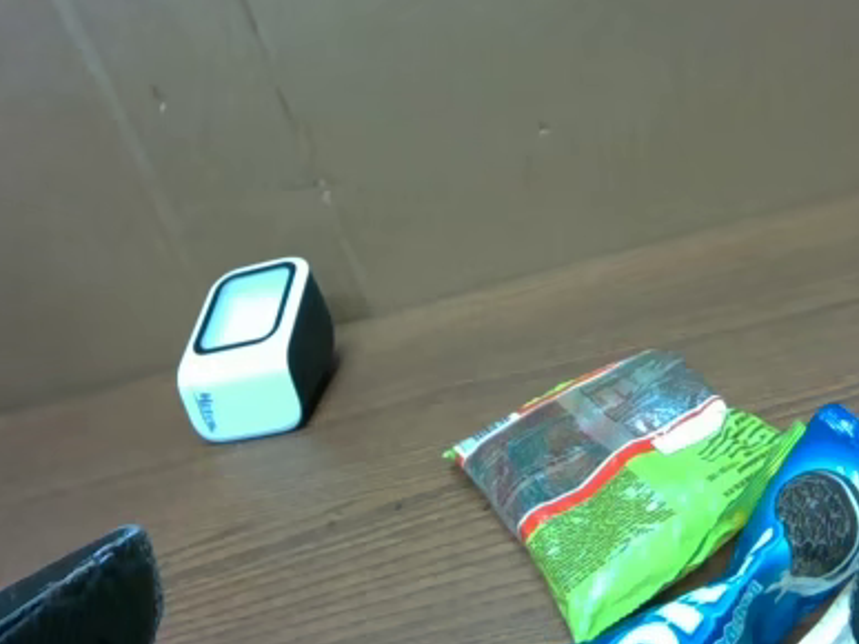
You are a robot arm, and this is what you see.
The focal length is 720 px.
[request] If the boxy white plastic scanner at (254, 371) were mistakenly moved to exactly where the packet at (624, 469) is, would it shift to the left or right?
[reply] Right
[request] For someone standing across from the camera and looking straight back at it, is the boxy white plastic scanner at (254, 371) to the right or left of the packet at (624, 469)?
[reply] Right
[request] Towing the boxy white plastic scanner at (254, 371) and the packet at (624, 469) away from the lens together, is the packet at (624, 469) the trailing one?
[reply] Yes
